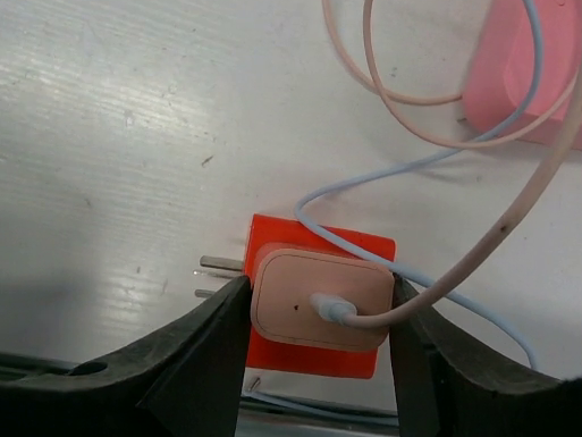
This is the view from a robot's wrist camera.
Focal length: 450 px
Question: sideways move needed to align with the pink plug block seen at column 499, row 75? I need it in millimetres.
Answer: Right: 78 millimetres.

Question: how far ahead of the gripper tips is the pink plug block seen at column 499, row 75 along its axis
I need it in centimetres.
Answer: Around 10.2 centimetres.

